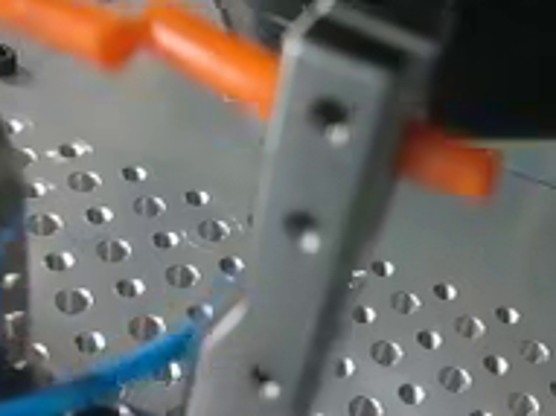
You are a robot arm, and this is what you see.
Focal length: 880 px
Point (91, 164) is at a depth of 11in.
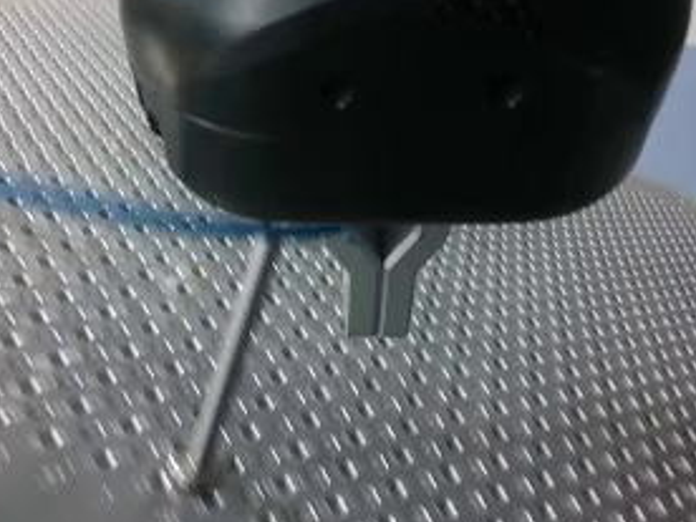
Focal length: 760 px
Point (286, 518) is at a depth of 10in.
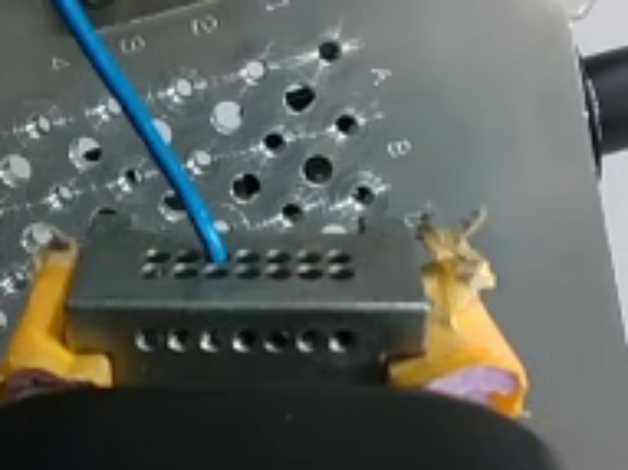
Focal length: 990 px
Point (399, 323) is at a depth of 5in.
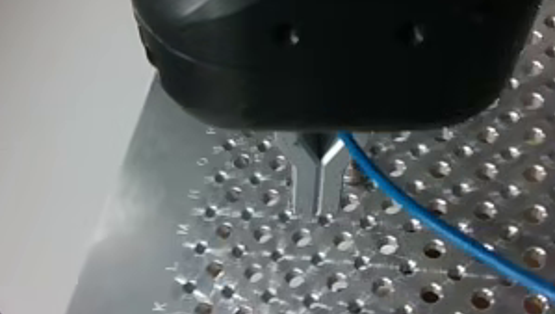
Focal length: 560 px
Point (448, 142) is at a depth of 11in.
